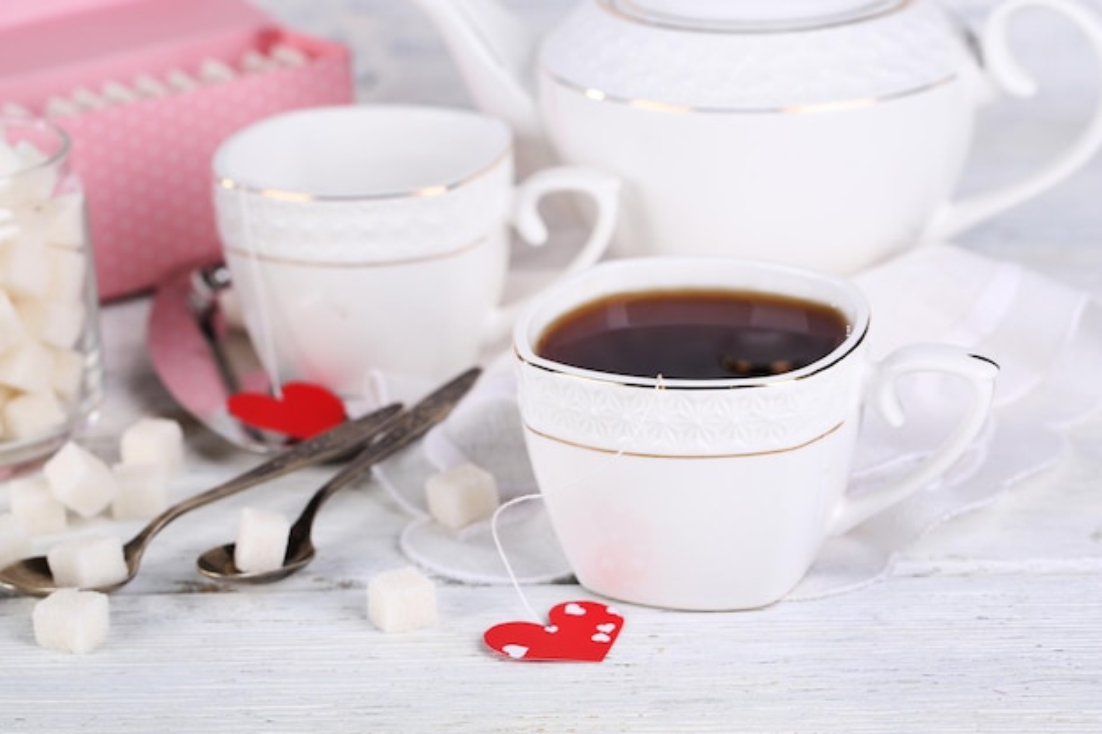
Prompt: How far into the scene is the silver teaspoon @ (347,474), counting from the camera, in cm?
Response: 68.3

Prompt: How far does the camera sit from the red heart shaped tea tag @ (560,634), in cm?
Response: 61.8

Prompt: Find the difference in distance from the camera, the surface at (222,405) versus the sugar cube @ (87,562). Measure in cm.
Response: 9.6

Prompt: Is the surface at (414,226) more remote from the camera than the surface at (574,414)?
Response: Yes.

